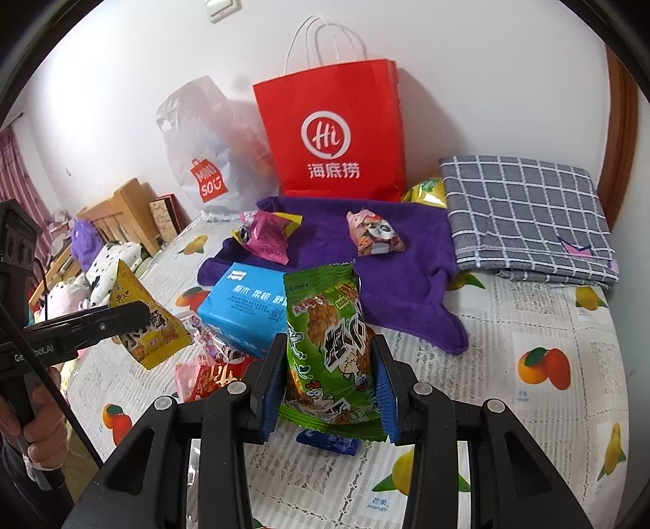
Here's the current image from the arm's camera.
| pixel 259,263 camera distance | 388 mm. |
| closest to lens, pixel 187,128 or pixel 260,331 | Pixel 260,331. |
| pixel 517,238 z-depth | 284 mm. |
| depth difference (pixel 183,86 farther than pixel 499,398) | 112 mm. |
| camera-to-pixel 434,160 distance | 415 mm. |
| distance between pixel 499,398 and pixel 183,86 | 641 mm. |
